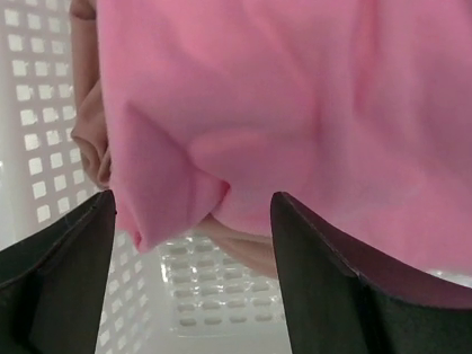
Moving the pink cloth at (x=323, y=37) toward the basket at (x=193, y=339): is that a move to the left or to the right in this view?
Answer: left
Would the fingertips end up short of the pink cloth at (x=323, y=37) if the gripper moved forward exactly 4 centimetres?
Answer: yes
Which is it in the photo: is the pink cloth at (x=323, y=37) up or down from the basket at (x=193, y=339)?
Answer: up
